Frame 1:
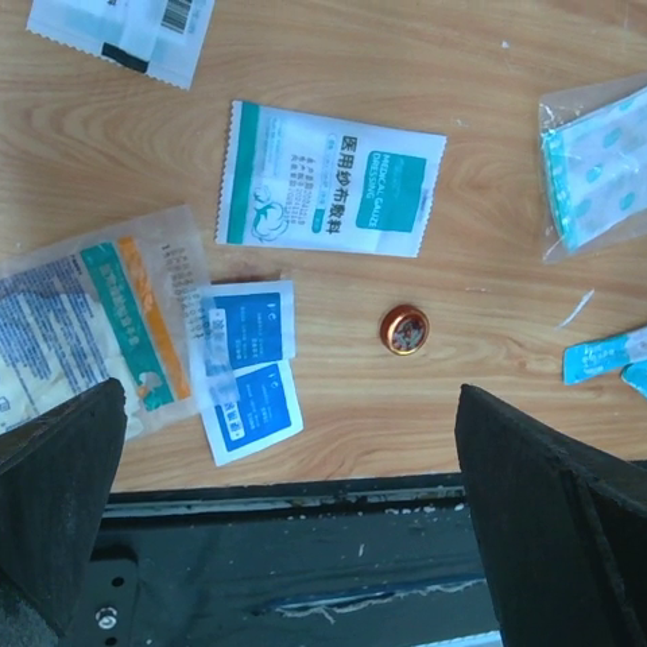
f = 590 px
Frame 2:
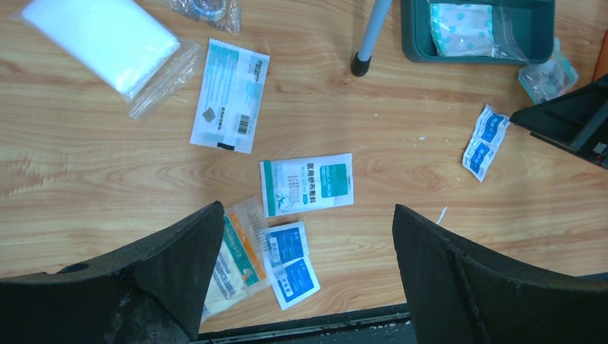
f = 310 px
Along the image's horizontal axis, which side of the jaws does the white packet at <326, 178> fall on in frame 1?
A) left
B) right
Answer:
B
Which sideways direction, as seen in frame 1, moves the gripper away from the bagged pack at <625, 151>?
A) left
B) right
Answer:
A
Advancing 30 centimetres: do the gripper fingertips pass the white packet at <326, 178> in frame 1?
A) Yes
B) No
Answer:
A
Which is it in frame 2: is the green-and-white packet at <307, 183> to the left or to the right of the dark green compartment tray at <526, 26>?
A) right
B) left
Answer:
B
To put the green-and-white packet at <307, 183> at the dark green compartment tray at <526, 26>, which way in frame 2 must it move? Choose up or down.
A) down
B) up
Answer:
B
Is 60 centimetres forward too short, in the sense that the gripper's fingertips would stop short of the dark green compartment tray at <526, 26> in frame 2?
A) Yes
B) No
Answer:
B
